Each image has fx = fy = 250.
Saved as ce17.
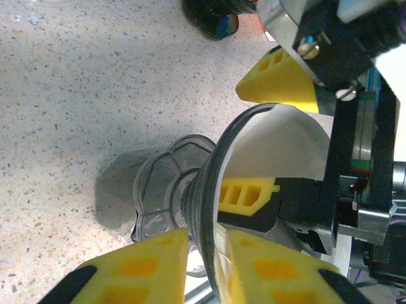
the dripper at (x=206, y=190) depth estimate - 9 cm
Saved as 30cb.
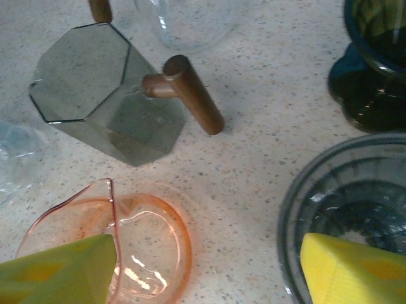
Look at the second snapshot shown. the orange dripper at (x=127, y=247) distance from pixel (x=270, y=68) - 21 cm
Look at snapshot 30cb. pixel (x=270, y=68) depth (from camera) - 24 cm
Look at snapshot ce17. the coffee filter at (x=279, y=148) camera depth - 14 cm
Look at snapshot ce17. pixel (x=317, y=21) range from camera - 7 cm
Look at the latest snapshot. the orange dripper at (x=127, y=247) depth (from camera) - 22 cm
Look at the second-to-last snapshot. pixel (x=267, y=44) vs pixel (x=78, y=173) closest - Pixel (x=78, y=173)
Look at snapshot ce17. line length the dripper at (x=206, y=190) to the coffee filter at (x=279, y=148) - 7 cm
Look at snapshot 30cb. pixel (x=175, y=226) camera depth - 21 cm
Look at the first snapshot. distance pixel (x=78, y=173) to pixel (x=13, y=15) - 14 cm
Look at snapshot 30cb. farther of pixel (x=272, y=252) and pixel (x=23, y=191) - Pixel (x=23, y=191)
